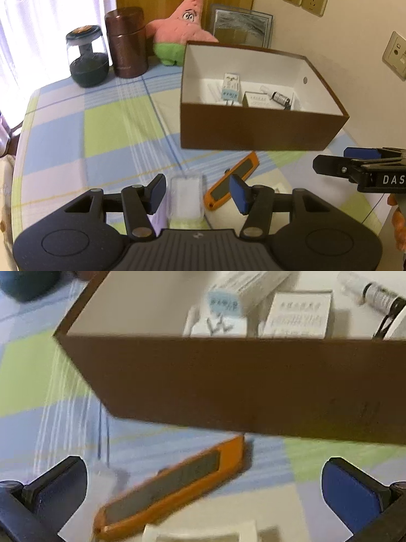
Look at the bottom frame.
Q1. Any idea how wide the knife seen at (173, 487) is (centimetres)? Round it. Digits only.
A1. 3

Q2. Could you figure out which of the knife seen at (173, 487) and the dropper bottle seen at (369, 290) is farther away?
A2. dropper bottle

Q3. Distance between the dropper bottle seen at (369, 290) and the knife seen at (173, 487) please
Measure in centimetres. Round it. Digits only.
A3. 27

